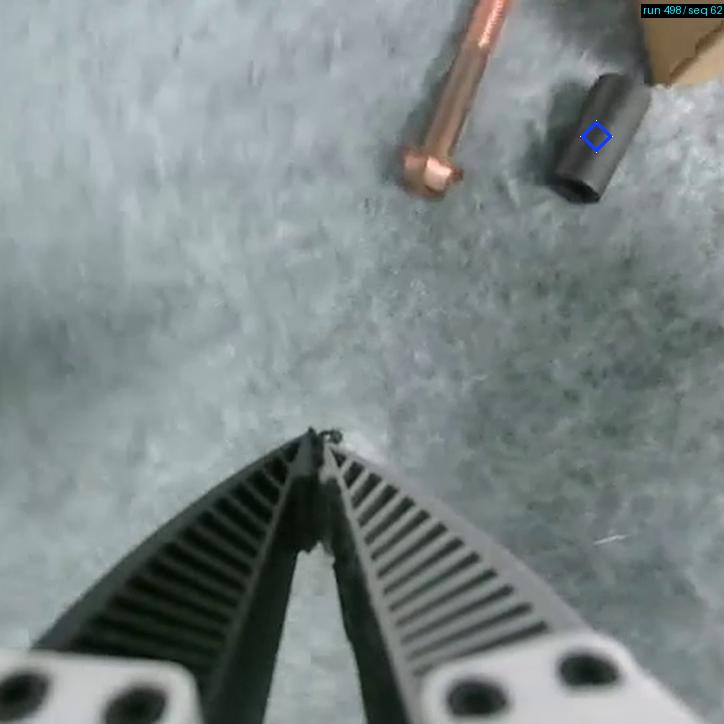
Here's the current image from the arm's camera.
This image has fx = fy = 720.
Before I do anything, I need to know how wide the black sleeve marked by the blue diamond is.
15 millimetres

